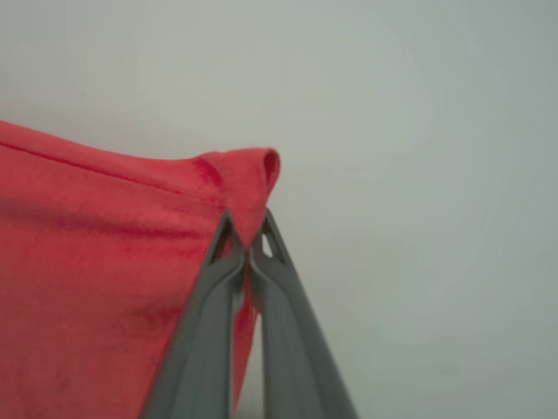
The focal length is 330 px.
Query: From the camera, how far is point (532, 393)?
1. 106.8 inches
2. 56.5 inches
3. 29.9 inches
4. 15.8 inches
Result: 4.
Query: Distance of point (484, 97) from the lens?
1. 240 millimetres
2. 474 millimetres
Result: 1.
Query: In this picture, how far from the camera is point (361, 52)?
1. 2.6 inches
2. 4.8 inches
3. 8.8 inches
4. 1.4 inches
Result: 3.
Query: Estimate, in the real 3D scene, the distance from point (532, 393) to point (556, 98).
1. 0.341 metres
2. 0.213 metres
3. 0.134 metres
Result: 1.
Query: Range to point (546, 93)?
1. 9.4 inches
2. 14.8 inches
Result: 1.
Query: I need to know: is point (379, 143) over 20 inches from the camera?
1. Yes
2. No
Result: 2.
